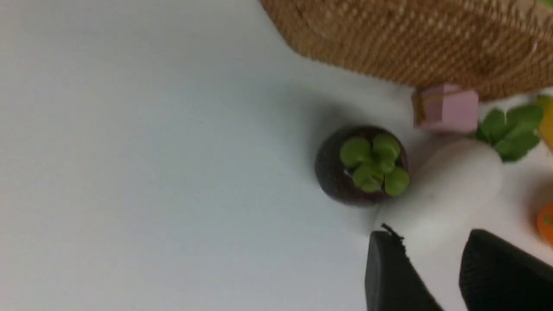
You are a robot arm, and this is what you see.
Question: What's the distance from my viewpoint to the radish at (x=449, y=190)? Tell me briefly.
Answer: The camera is separated from the radish at (x=449, y=190) by 31.4 centimeters.

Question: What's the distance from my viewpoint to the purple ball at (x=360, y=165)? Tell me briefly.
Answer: The camera is separated from the purple ball at (x=360, y=165) by 26.9 centimeters.

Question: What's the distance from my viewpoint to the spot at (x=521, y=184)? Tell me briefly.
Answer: The camera is separated from the spot at (x=521, y=184) by 40.5 centimeters.

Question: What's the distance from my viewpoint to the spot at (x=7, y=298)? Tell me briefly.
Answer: The camera is separated from the spot at (x=7, y=298) by 23.7 centimeters.

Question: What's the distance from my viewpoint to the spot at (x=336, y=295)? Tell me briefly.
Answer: The camera is separated from the spot at (x=336, y=295) by 31.5 centimeters.

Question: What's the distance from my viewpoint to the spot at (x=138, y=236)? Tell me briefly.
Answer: The camera is separated from the spot at (x=138, y=236) by 26.6 centimeters.

